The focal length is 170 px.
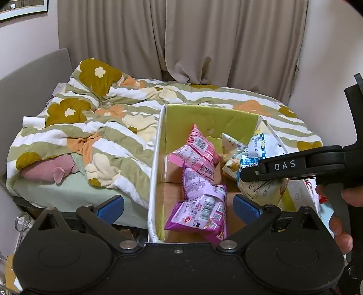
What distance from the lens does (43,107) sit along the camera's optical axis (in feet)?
2.662

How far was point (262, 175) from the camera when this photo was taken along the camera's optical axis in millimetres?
146

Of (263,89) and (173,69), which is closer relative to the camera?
(173,69)

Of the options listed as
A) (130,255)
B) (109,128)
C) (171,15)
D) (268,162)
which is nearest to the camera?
(130,255)

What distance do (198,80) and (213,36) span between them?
1.294 ft

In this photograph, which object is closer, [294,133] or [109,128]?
[109,128]

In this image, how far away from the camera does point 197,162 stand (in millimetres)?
322

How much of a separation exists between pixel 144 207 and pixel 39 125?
656 millimetres

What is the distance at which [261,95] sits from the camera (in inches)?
49.44

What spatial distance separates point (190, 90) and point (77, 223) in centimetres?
117.4

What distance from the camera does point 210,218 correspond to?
22.5 centimetres

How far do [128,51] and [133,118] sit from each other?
0.771 meters

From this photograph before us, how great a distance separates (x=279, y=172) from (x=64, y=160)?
0.715 m

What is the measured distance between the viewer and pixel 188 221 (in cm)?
21.6

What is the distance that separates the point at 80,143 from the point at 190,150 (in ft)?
1.808

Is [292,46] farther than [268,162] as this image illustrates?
Yes

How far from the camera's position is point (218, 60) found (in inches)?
46.81

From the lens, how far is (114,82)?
0.971 m

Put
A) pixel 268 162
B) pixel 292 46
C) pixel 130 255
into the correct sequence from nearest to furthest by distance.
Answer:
pixel 130 255 → pixel 268 162 → pixel 292 46

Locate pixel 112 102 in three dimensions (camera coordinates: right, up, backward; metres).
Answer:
(-0.421, 0.347, -0.967)

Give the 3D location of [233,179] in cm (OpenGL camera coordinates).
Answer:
(11.3, -4.4, -33.7)

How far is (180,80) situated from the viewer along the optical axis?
3.889 ft

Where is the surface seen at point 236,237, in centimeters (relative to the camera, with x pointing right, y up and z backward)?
(2.6, -3.5, -6.6)
